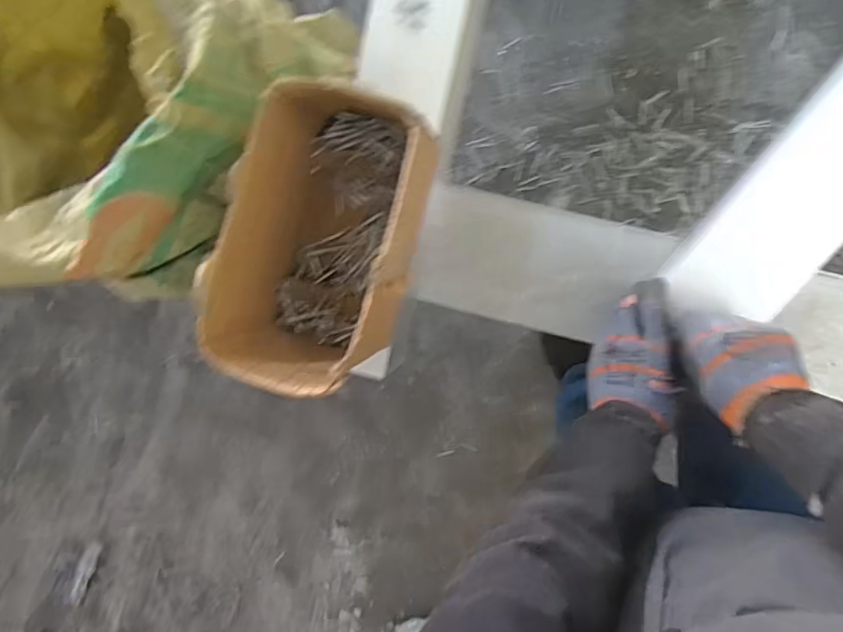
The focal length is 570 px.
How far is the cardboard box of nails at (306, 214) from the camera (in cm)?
54.1
